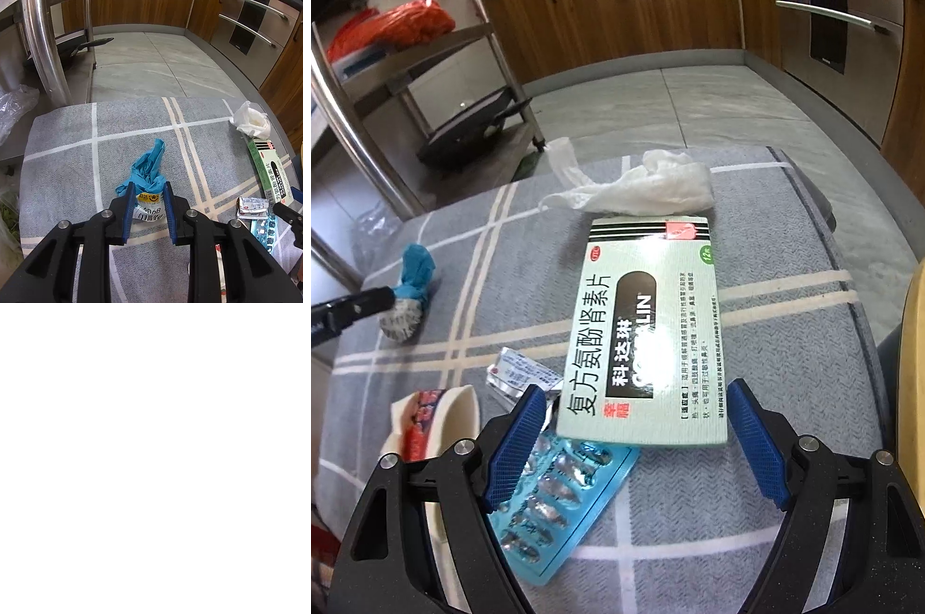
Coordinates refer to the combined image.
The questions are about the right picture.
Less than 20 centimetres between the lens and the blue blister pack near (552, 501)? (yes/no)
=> yes
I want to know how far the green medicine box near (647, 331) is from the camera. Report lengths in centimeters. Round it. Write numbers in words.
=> thirteen centimetres
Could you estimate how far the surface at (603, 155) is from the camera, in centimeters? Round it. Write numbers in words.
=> sixty-seven centimetres
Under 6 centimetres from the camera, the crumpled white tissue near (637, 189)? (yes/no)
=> no
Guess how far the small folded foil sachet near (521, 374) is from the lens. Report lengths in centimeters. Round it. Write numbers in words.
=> fourteen centimetres
